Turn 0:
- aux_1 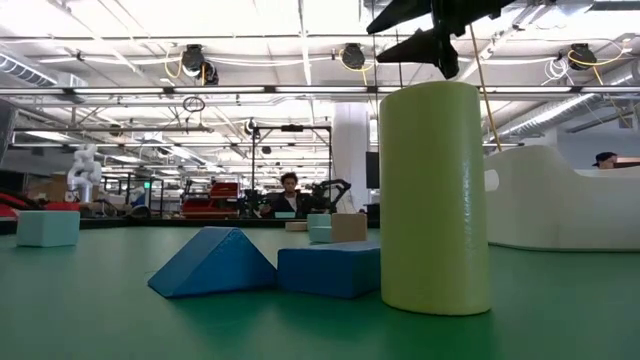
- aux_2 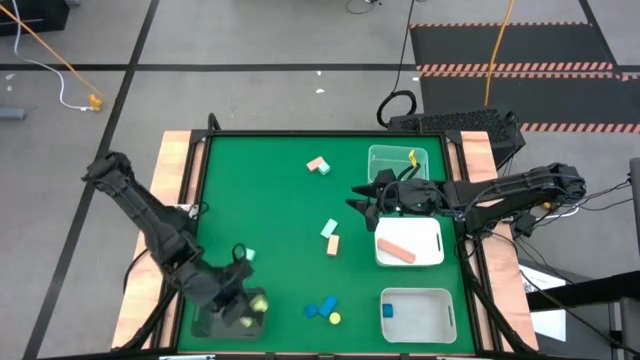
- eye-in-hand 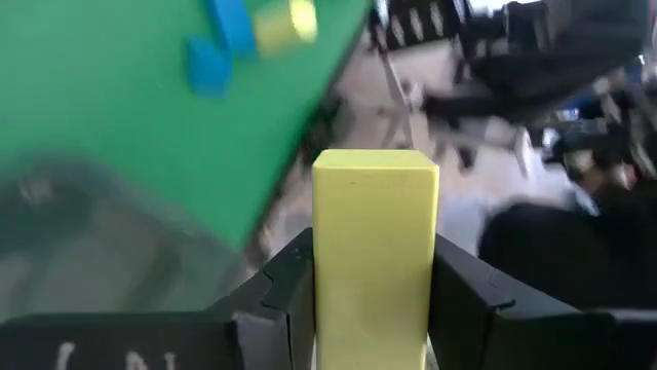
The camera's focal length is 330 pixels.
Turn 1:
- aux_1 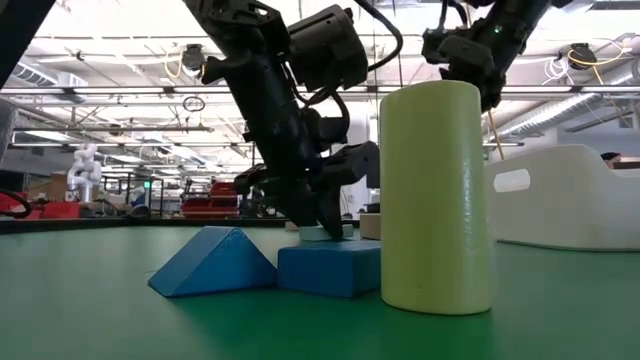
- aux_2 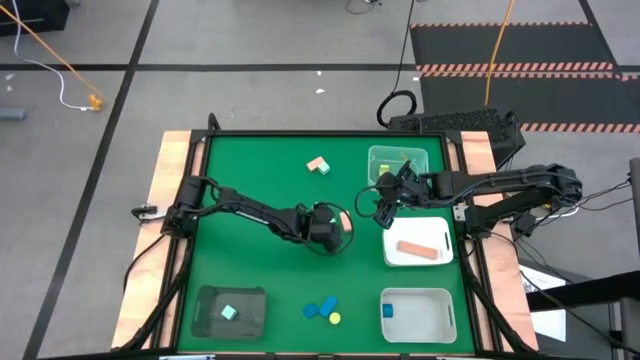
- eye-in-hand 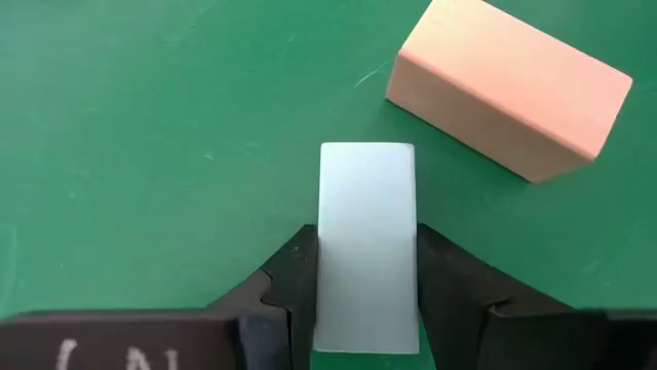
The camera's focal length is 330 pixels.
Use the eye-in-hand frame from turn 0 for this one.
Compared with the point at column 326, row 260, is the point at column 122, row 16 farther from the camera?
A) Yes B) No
A
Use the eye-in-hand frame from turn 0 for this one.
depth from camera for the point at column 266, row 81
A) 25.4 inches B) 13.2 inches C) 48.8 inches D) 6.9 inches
B
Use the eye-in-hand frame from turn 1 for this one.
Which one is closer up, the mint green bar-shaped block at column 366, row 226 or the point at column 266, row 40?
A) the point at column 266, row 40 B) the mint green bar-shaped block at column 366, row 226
B
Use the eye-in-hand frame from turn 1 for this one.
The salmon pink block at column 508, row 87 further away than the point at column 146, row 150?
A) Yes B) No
B
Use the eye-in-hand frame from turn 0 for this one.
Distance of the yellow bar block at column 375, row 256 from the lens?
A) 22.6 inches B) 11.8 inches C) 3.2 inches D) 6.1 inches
C
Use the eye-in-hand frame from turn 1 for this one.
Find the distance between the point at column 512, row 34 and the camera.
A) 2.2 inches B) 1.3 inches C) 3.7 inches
C
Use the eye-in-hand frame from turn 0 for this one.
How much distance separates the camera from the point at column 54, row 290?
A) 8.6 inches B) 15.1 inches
A
